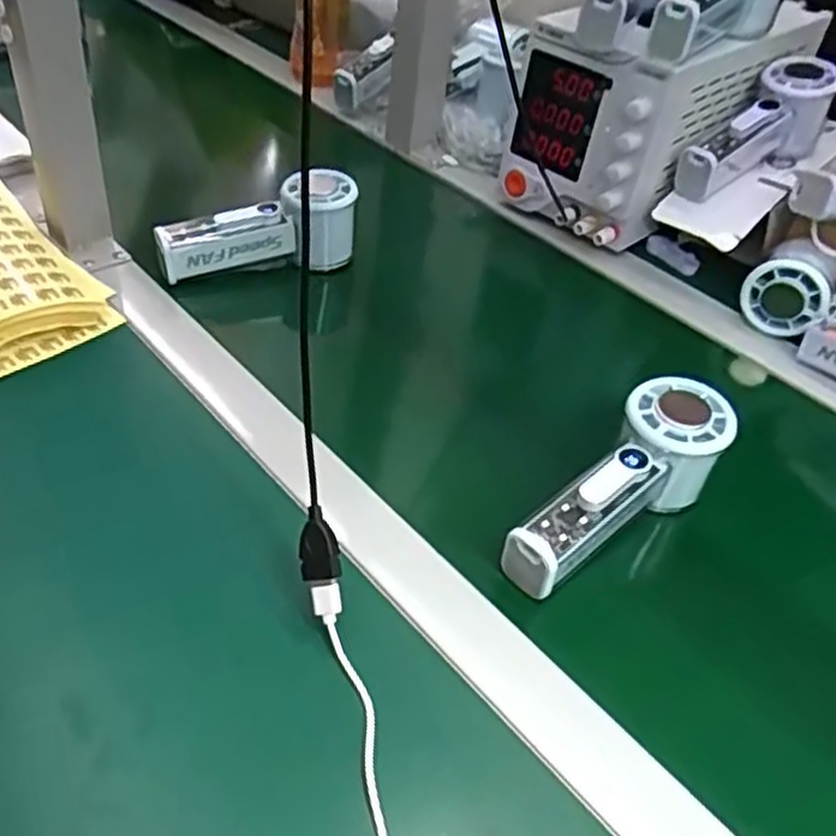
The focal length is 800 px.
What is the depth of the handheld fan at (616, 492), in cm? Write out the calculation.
Endpoints: (714, 387), (531, 598)
Physical size ≈ 15.3 cm
Size in the image = √((714 - 531)² + (598 - 387)²) = 279 px
Depth = focal length × physical size / size in the image = 800 × 15.3 / 279 = 43.9 cm
